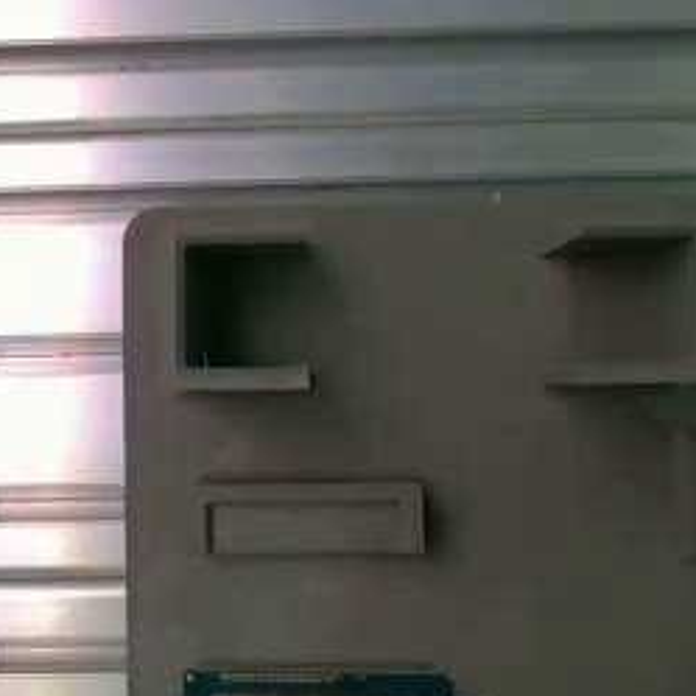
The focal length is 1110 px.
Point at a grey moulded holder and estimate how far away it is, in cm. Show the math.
Location: (641, 320)
Opposite edges: (637, 213), (641, 383)
Size in the image = sqrt((641 - 637)^2 + (383 - 213)^2) = 170 px
Physical size ≈ 3.9 cm
Distance = focal length * physical size / size in the image = 1110 * 3.9 / 170 = 25.5 cm
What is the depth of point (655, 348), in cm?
26.8
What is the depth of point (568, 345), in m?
0.285
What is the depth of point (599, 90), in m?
0.296
